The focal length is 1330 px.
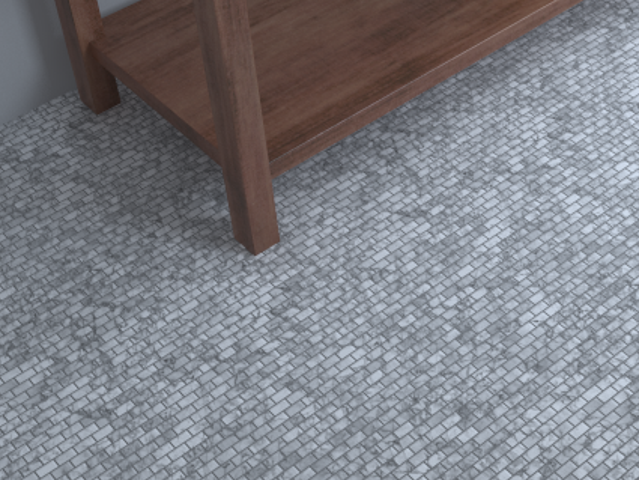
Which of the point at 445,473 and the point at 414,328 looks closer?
the point at 445,473

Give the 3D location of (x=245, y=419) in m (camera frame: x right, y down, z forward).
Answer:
(-0.11, 0.27, 2.02)

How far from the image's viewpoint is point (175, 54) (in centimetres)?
240

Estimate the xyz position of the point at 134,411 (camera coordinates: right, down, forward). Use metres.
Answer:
(-0.28, 0.26, 2.05)

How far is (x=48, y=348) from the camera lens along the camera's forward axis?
2.16 meters

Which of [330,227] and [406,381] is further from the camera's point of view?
[330,227]

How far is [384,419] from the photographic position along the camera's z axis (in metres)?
2.00

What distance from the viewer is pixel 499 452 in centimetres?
194

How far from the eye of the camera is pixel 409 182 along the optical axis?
2355 mm

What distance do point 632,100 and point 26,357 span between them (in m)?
1.18

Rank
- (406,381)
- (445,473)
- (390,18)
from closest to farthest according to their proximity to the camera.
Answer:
(445,473)
(406,381)
(390,18)

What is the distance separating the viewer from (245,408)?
204cm

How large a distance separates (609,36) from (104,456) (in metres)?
1.30

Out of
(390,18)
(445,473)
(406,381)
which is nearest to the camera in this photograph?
(445,473)

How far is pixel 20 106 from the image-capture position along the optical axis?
101 inches

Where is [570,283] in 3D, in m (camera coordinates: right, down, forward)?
(0.41, 0.07, 2.16)

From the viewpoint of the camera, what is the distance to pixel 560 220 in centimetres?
226

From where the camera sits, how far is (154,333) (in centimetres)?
216

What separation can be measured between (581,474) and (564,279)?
0.38 m

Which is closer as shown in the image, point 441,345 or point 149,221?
point 441,345

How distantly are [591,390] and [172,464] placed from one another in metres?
0.63

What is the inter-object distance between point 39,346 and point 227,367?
1.01ft

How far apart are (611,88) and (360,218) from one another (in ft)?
1.90
